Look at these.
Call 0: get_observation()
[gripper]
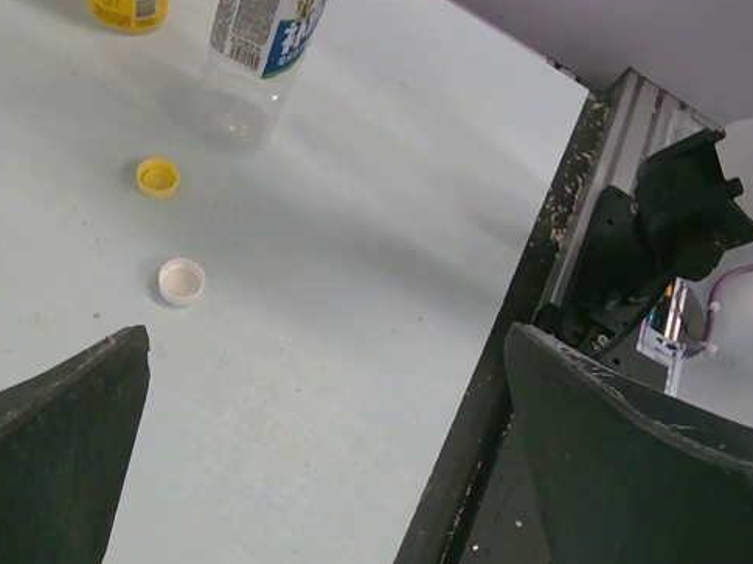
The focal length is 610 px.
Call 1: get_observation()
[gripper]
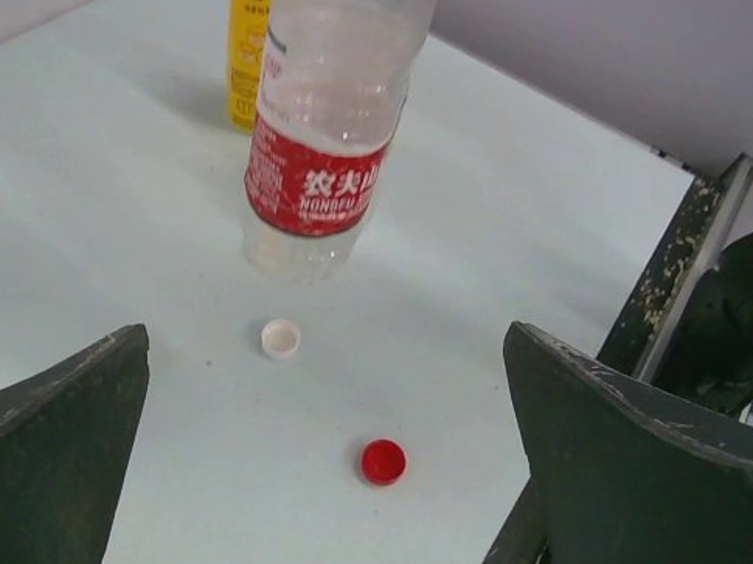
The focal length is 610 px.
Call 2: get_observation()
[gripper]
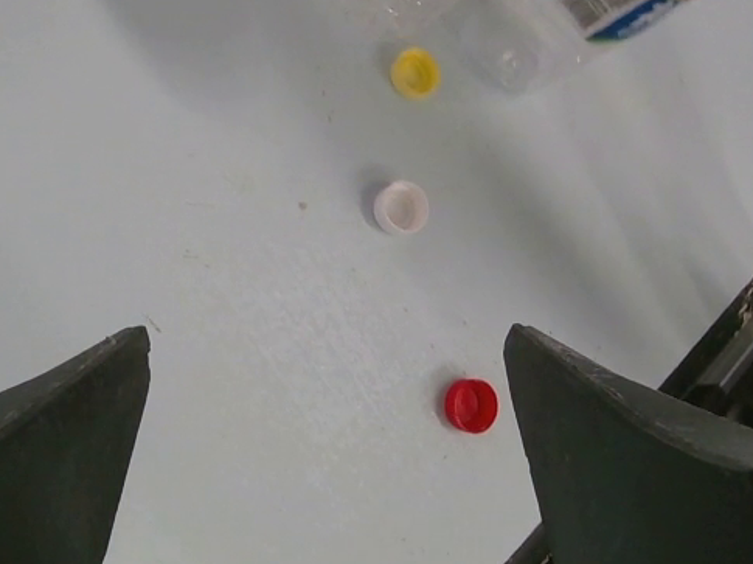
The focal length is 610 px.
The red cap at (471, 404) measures 34 millimeters across.
